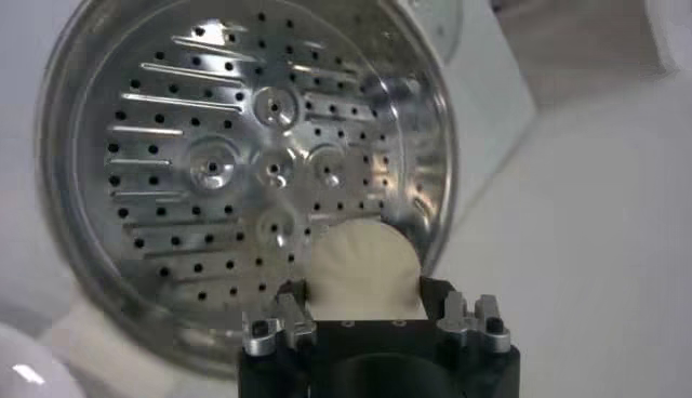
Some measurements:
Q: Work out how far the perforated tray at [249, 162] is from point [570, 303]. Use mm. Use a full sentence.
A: The actual distance between the perforated tray at [249, 162] and point [570, 303] is close to 409 millimetres.
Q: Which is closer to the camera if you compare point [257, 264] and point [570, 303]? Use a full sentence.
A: Looking at point [257, 264] and point [570, 303], what sits nearer the lens is point [257, 264].
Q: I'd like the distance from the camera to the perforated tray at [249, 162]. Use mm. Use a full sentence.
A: The perforated tray at [249, 162] sits 297 millimetres from the camera.
